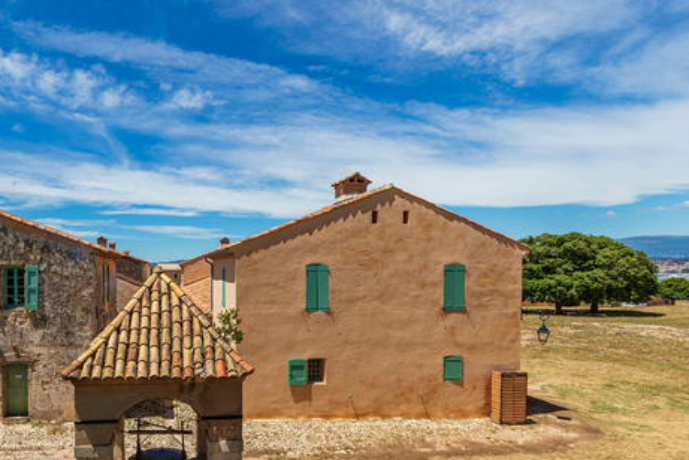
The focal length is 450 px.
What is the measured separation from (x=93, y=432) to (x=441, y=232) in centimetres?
1355

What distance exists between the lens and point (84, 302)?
13746 mm

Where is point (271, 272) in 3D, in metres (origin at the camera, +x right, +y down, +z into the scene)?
(-2.63, 1.54, 15.39)

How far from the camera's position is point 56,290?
1354 cm

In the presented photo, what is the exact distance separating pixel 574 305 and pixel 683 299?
73.6ft

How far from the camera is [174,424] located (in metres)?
13.8

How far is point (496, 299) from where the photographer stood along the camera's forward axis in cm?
1782

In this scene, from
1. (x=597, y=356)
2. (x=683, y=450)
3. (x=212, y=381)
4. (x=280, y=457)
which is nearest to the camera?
(x=212, y=381)

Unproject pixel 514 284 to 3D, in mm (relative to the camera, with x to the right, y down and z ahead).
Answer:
(6112, 2176, 17992)

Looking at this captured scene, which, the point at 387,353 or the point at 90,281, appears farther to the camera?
the point at 387,353

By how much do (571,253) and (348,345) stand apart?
45551 millimetres

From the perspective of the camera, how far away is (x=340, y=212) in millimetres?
16312

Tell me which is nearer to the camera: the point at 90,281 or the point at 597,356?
the point at 90,281

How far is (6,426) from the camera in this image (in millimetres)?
12495

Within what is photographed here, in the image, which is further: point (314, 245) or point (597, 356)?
point (597, 356)

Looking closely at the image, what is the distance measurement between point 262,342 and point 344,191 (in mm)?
7345

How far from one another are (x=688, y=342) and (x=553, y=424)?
23.3 meters

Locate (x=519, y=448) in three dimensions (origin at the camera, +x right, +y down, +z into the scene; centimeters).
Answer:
(526, 685, 1443)

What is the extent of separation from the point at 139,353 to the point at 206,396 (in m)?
1.39

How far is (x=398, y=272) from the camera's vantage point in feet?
55.3

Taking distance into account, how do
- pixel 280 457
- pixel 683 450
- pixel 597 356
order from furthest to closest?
pixel 597 356
pixel 683 450
pixel 280 457

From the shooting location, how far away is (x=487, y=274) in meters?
17.8

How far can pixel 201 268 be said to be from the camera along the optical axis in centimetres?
2800
